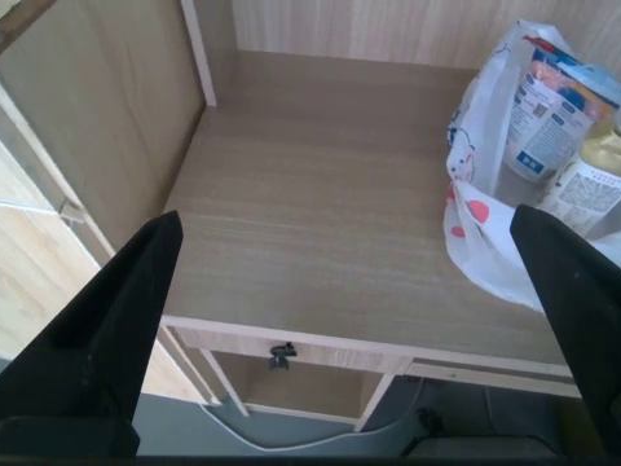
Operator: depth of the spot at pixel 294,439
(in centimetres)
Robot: Around 100.0 cm
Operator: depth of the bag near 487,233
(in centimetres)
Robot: Around 43.5 cm
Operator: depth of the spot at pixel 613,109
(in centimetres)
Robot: Around 44.4 cm
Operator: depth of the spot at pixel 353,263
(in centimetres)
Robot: Around 47.0 cm
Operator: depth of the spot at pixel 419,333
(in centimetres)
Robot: Around 42.5 cm
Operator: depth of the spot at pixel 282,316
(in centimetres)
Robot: Around 43.1 cm
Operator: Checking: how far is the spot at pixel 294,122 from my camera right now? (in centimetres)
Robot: Around 59.7 cm
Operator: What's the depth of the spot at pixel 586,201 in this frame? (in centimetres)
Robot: Around 42.8 cm
